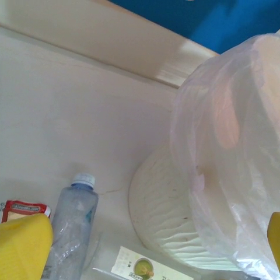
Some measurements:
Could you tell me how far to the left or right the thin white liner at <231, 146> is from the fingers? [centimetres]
Right by 5.9 cm.
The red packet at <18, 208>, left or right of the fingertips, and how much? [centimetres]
Left by 16.3 cm.
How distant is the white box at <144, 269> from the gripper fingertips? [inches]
About 10.0 in.
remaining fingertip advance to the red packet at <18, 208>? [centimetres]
About 13.4 cm.
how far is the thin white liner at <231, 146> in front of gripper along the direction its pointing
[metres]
About 0.097 m.
